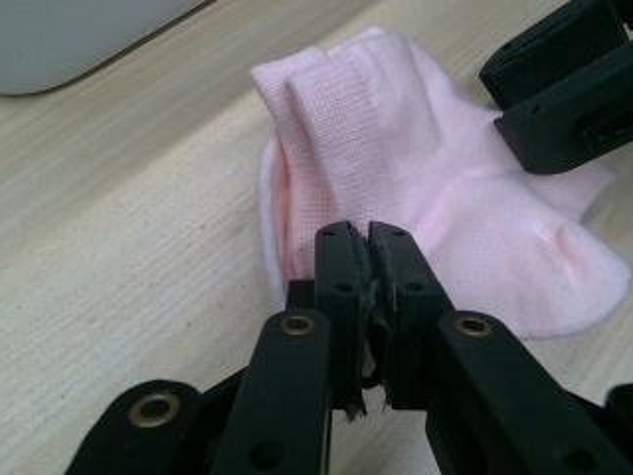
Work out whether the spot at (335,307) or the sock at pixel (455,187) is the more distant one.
The sock at pixel (455,187)

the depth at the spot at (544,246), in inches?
Roughly 3.5 in

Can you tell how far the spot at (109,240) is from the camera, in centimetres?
Roughly 12.6 cm

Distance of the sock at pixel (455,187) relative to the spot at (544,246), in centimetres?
Roughly 2.6 cm

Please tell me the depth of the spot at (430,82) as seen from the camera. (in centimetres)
Roughly 11.2 cm

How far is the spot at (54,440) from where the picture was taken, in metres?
Roughly 0.104 m

